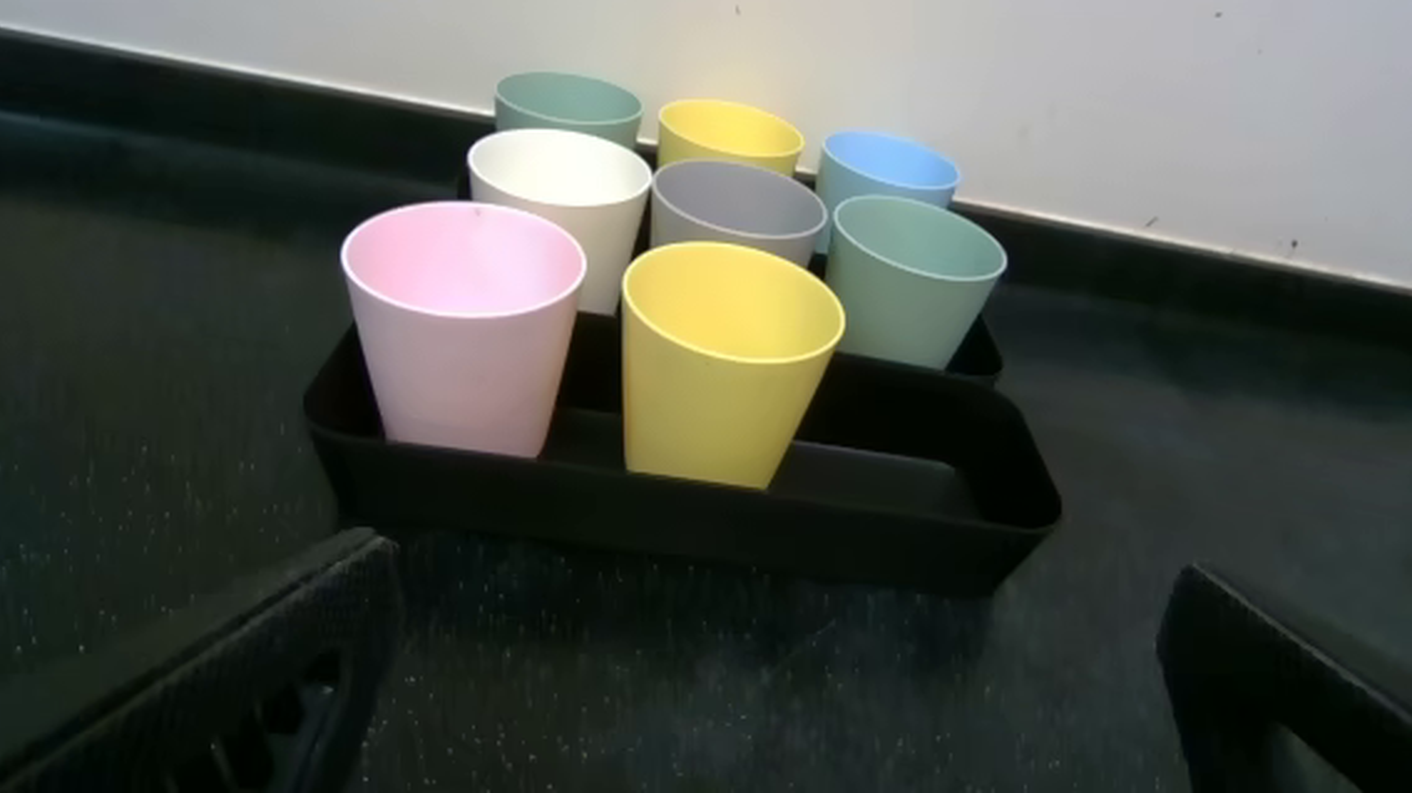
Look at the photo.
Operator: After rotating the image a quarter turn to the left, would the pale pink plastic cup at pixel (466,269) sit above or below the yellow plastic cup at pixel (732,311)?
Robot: below
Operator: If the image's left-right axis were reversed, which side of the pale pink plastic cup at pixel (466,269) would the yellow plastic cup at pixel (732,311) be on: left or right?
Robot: left
